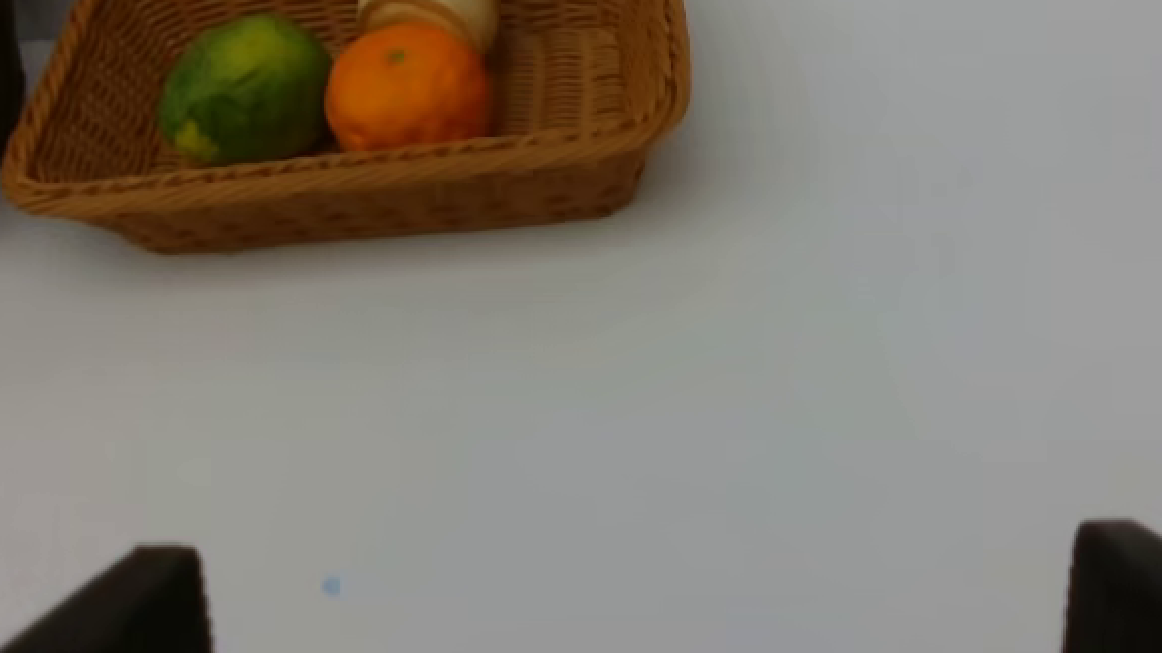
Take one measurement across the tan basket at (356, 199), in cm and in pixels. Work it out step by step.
Physical size ≈ 29.7 cm
Edges: (19, 123), (688, 44)
Apparent size = √((688 - 19)² + (123 - 44)²) = 674 px
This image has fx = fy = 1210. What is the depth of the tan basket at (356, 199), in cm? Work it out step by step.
Distance from the camera = focal length × physical size / apparent size = 1210 × 29.7 / 674 = 53.3 cm
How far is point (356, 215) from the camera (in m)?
0.53
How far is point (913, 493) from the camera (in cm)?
43.3
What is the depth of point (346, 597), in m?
0.43
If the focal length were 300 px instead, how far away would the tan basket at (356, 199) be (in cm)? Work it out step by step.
Distance from the camera = focal length × physical size / apparent size = 300 × 29.7 / 674 = 13.2 cm
